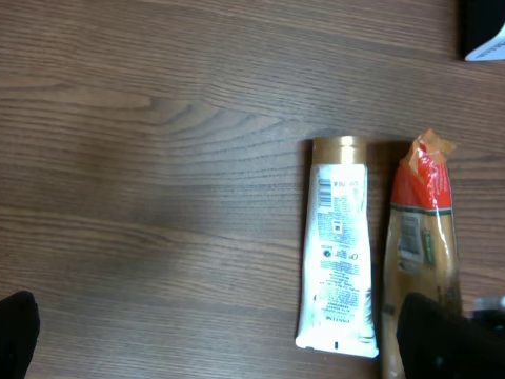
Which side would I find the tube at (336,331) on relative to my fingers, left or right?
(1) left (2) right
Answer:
2
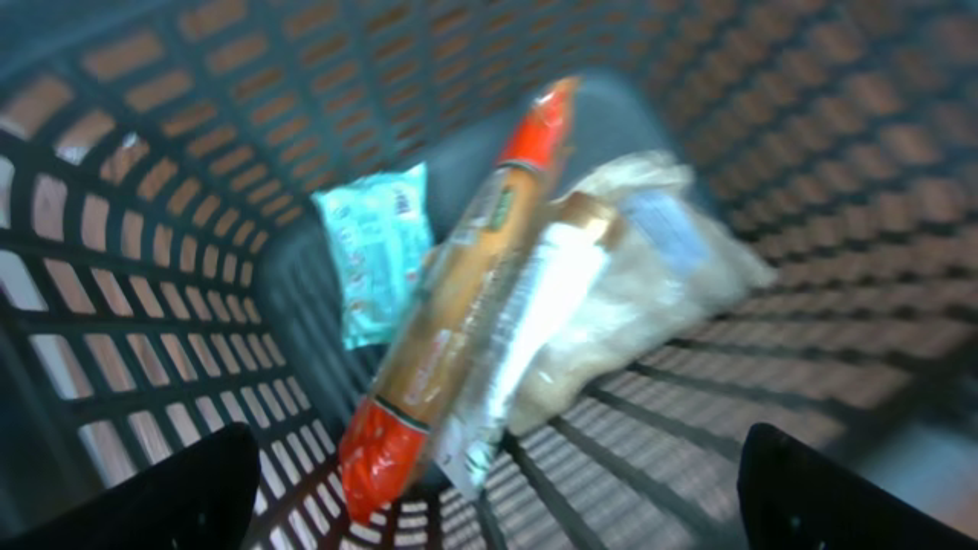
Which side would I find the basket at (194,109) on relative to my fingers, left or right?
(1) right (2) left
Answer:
2
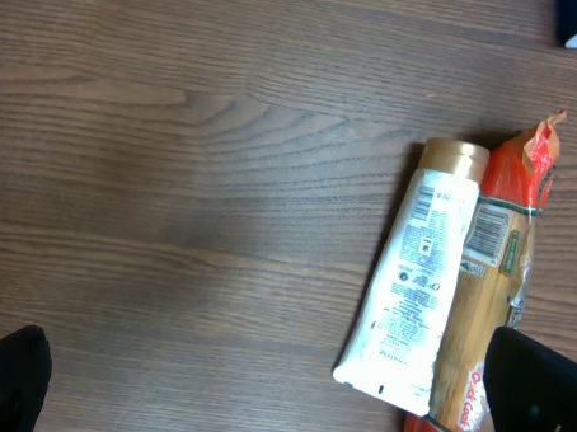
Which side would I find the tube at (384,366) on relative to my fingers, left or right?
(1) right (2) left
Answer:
1
